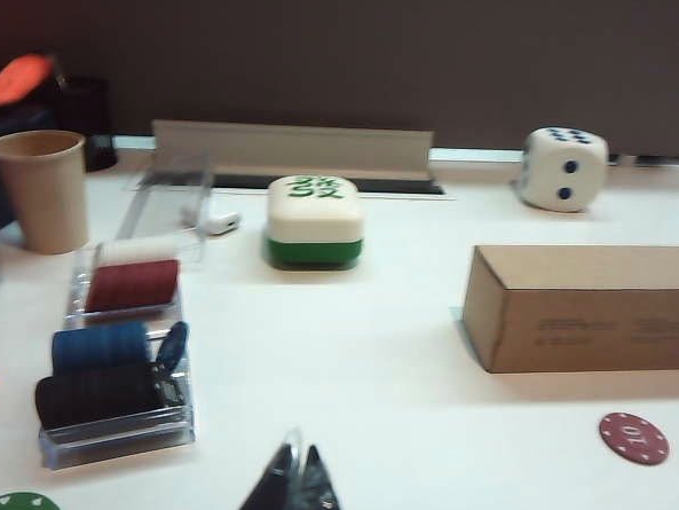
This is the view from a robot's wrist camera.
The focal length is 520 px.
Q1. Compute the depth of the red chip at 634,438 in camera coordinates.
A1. 12.1 inches

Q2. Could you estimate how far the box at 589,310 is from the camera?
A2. 13.3 inches

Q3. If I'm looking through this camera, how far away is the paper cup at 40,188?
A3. 16.9 inches

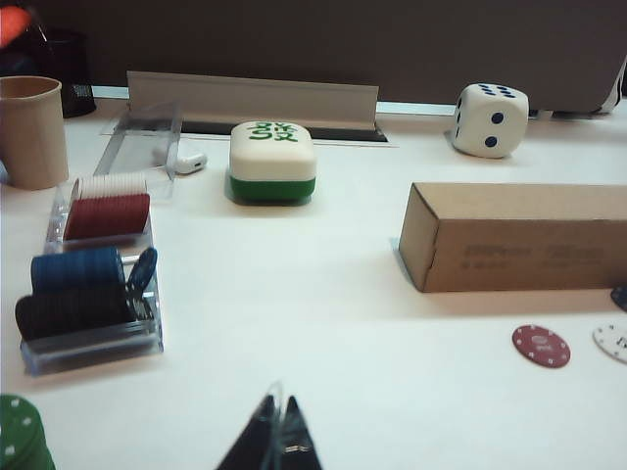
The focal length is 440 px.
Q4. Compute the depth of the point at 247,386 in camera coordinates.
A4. 10.4 inches

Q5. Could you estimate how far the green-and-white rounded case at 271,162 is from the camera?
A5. 16.6 inches

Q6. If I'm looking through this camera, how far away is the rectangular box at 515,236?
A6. 13.3 inches

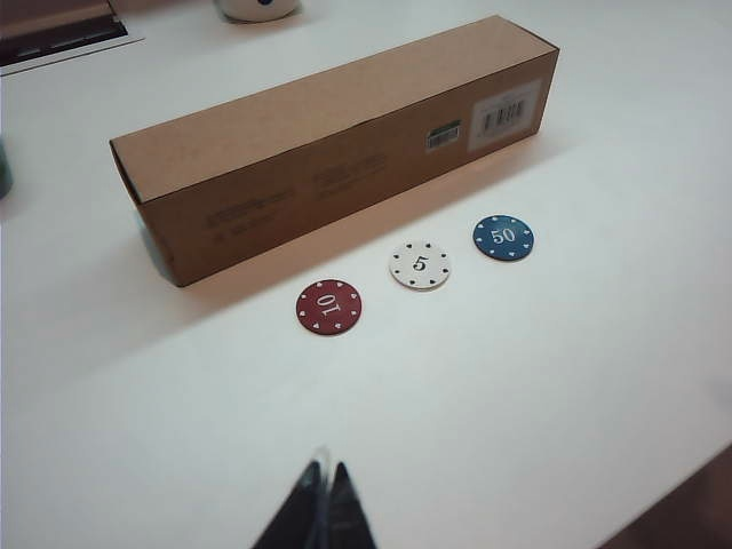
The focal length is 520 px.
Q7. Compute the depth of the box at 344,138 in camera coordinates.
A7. 12.0 inches

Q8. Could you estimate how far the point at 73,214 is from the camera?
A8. 13.8 inches

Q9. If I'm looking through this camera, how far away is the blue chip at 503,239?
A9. 13.1 inches

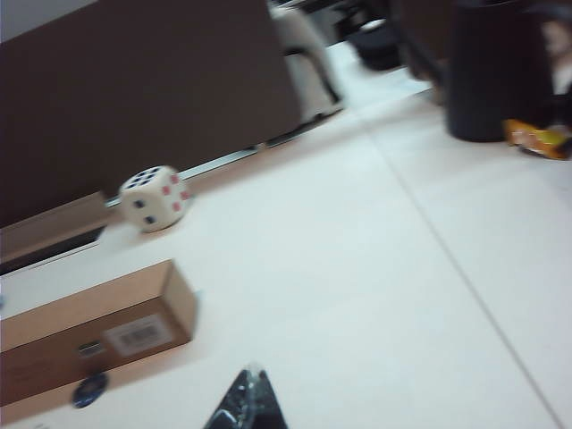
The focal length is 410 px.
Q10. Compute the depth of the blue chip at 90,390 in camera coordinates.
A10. 16.5 inches

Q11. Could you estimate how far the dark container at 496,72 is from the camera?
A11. 19.7 inches

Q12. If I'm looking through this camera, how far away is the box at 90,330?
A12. 16.1 inches

